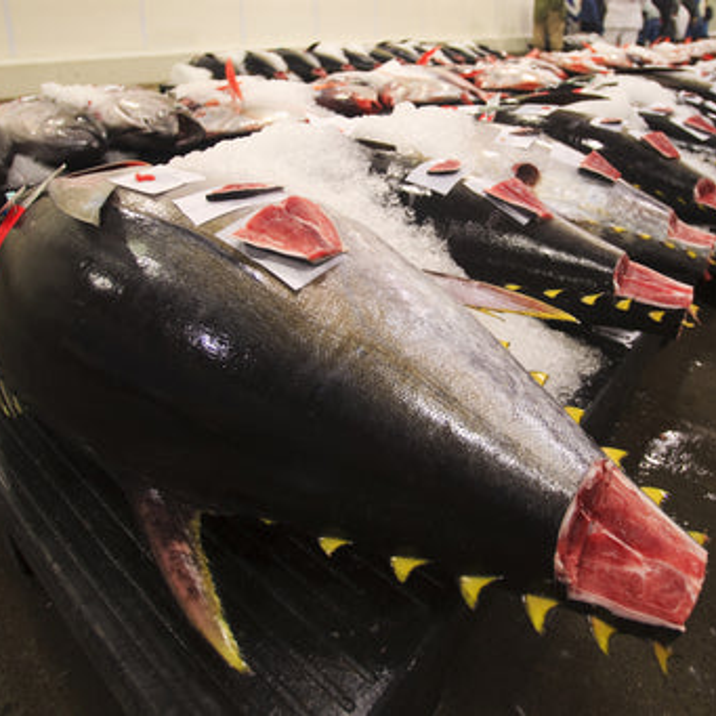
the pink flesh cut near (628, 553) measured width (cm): 12.7
